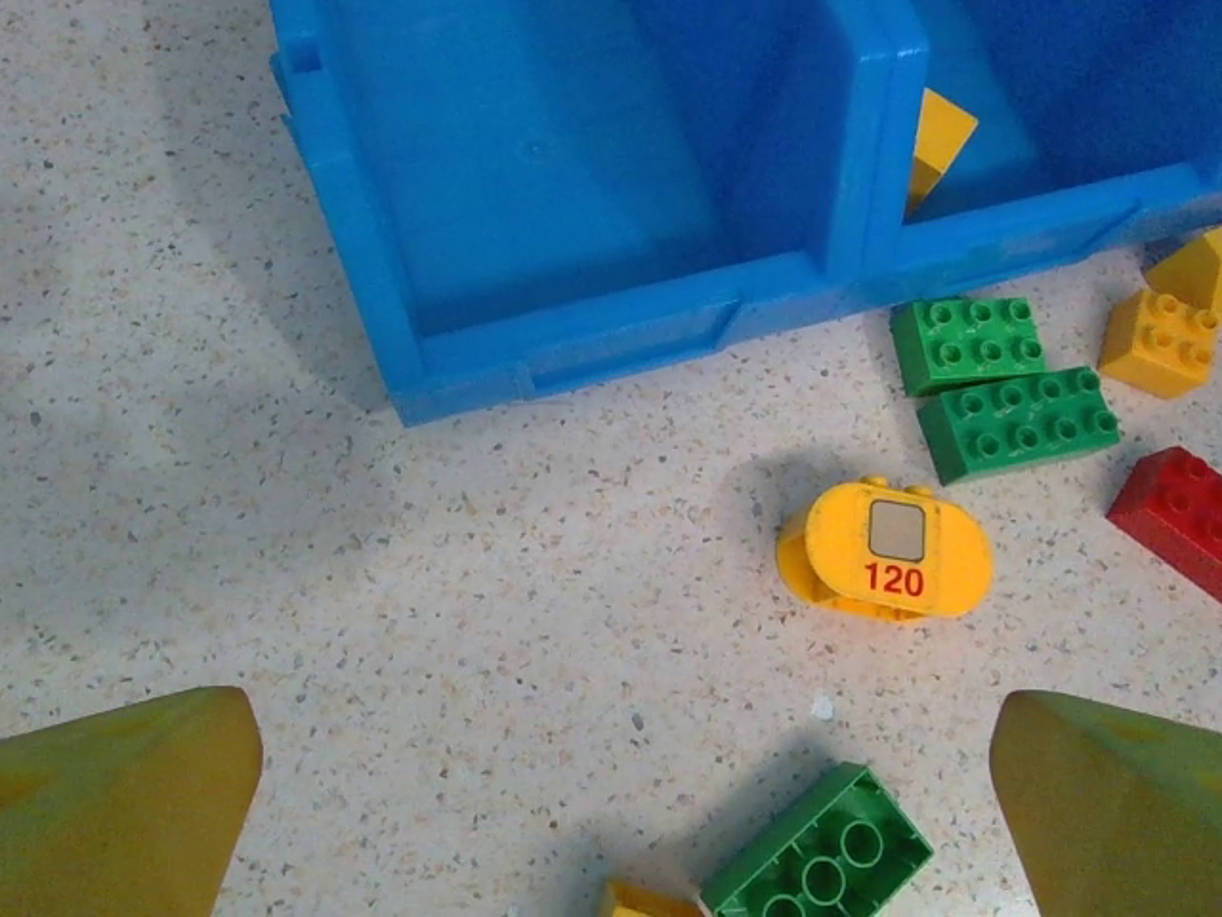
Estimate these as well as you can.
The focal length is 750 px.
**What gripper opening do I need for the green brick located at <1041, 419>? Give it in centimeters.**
3.1

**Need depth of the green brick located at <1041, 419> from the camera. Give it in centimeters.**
27.3

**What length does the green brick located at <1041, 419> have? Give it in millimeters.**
68

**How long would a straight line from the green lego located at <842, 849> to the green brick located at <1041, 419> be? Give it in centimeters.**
16.8

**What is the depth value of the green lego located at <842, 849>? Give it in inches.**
8.7

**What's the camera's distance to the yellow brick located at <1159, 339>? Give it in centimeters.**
28.6

